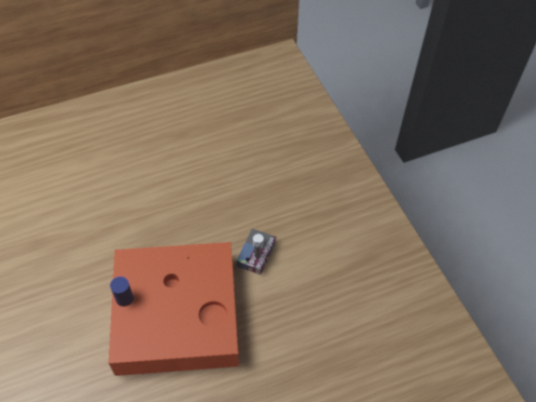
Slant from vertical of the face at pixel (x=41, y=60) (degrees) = 0
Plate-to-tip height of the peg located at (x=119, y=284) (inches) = 2
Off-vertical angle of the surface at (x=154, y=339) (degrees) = 90
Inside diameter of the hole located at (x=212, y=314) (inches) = 2
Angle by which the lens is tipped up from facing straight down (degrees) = 36
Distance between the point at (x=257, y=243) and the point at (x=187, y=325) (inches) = 7
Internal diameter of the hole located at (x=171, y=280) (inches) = 1
